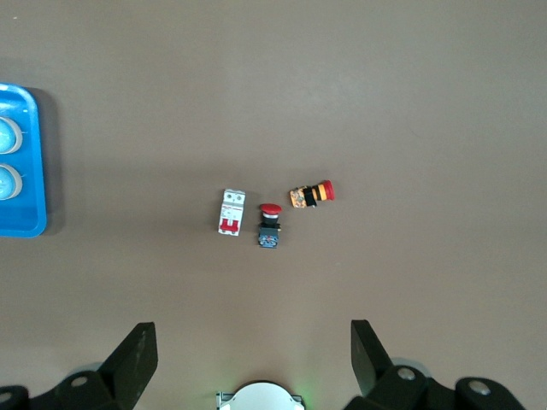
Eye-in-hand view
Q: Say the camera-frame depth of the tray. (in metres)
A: 0.590 metres
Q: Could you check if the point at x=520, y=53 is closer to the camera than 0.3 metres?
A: no
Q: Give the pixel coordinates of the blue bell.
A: blue bell not found
